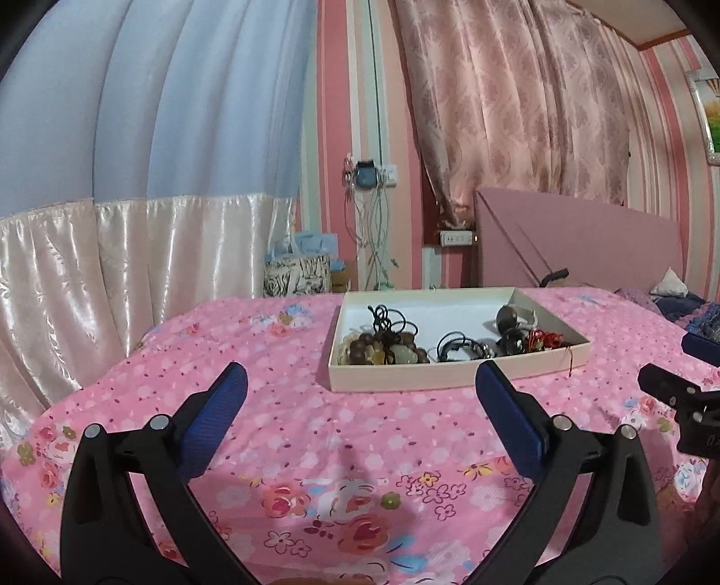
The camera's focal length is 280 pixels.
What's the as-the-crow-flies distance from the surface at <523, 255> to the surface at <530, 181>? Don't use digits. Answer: Thirty-eight centimetres.
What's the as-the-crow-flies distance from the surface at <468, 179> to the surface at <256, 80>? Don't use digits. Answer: Ninety-six centimetres.
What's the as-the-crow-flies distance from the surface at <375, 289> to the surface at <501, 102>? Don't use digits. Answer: One hundred ten centimetres.
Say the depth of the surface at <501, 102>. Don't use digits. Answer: Ninety-seven centimetres.
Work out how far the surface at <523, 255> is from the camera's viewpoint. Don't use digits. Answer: One hundred seven centimetres.
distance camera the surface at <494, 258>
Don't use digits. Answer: One hundred eight centimetres.
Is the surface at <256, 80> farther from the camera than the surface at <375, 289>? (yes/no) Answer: No.
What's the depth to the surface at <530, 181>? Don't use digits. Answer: One hundred nine centimetres.
